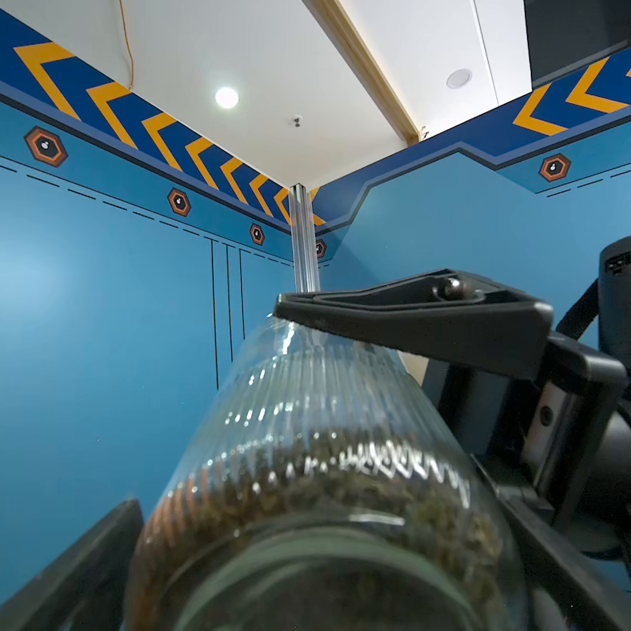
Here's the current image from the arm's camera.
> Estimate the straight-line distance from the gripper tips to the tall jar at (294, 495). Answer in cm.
Around 4.2cm to the tall jar at (294, 495).
